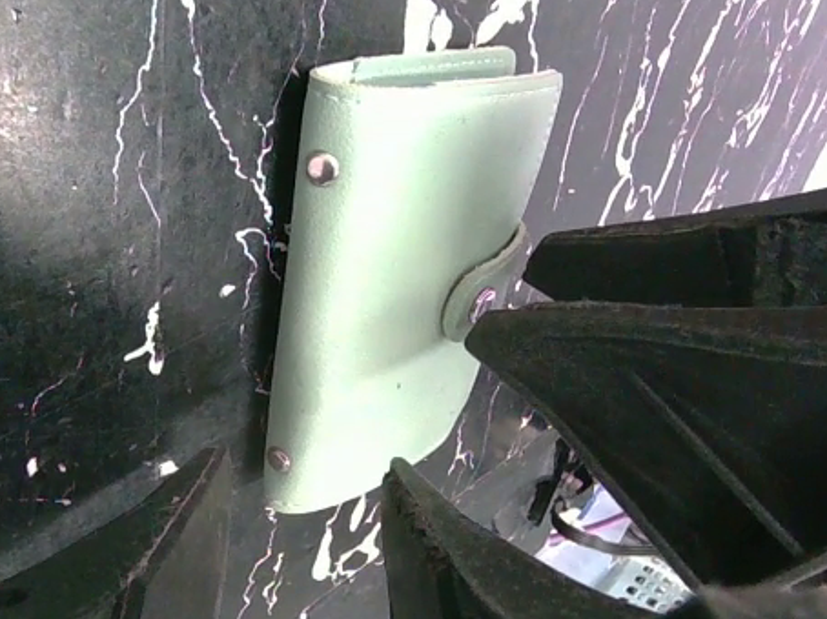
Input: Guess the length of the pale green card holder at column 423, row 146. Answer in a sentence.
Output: I'd put the pale green card holder at column 423, row 146 at 4.3 inches.
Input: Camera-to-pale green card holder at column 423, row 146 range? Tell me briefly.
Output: Approximately 5.4 inches.
